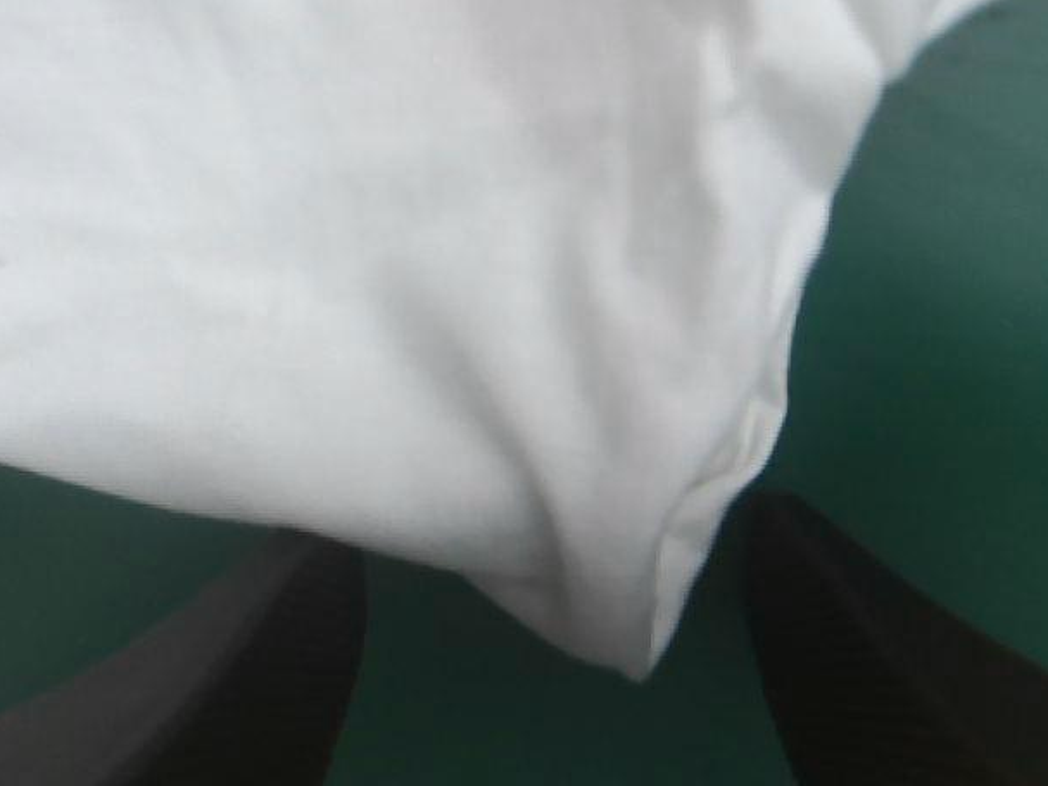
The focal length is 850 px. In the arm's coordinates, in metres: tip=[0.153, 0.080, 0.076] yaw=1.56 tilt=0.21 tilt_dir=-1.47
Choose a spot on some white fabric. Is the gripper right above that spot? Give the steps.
White fabric: at (411, 258)
Going straight down, the gripper lands at: (551, 555)
Offset right in the image ≈ -0.019 m
Offset up in the image ≈ 0.043 m
Image right, in the arm's axes = (cos(yaw), sin(yaw)) = (cos(1.56), sin(1.56)) = (0.011, 1.000)
Image up, in the arm's axes = (-sin(yaw), cos(yaw)) = (-1.000, 0.011)
Move = offset right × image right + offset up × image up = -0.019 × (0.011, 1.000) + 0.043 × (-1.000, 0.011) = (-0.043, -0.019) m
Goal = tip + move = (0.153, 0.080) + (-0.043, -0.019) = (0.110, 0.061) m
Length of the move = √((-0.043)² + (-0.019)²) = 0.047 m
Lined up (within 0.02 m)? 0.047 ≥ 0.02, so no
